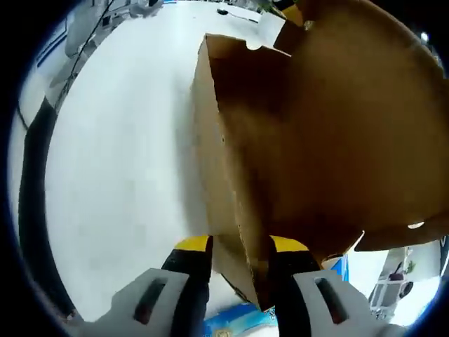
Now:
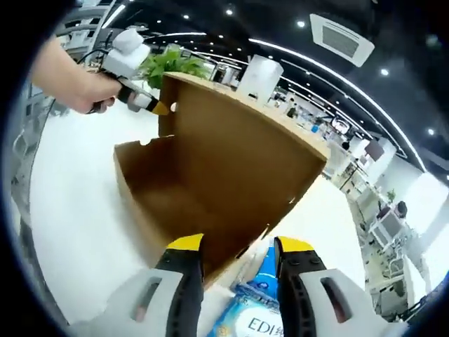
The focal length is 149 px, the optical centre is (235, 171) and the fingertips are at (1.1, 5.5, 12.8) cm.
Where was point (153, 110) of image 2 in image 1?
[283, 10]
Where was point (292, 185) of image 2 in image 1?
[425, 210]
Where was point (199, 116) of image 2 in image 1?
[340, 46]
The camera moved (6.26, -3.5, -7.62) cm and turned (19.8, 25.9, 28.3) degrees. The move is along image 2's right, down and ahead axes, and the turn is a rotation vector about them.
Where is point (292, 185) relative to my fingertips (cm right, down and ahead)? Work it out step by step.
Same point in image 1: (425, 210)
Lens distortion: too large to triangulate
Estimated depth ~ 17.1 cm
Right of the camera ~ 6.9 cm
Down from the camera ~ 1.8 cm
From the fingertips = (right, down, depth) - fingertips = (6.9, 1.8, 17.1) - (1.1, 5.5, 12.8) = (5.8, -3.7, 4.3) cm
If I closed now, would that point be between the fingertips? no
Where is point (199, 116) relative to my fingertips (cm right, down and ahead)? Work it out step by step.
Same point in image 1: (340, 46)
Lens distortion: too large to triangulate
Estimated depth ~ 23.7 cm
Right of the camera ~ -6.1 cm
Down from the camera ~ -9.4 cm
From the fingertips = (right, down, depth) - fingertips = (-6.1, -9.4, 23.7) - (1.1, 5.5, 12.8) = (-7.2, -14.9, 10.9) cm
If I closed now, would that point be between the fingertips? no
